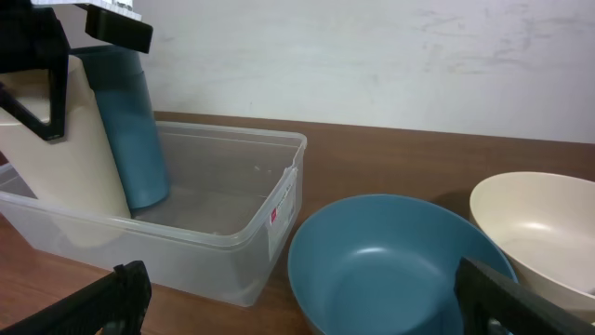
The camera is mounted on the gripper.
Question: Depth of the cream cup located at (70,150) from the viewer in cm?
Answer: 27.5 cm.

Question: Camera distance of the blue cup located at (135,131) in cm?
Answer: 35.3 cm.

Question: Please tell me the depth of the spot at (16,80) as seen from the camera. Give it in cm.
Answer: 23.1 cm.

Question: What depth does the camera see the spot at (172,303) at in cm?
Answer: 28.4 cm.

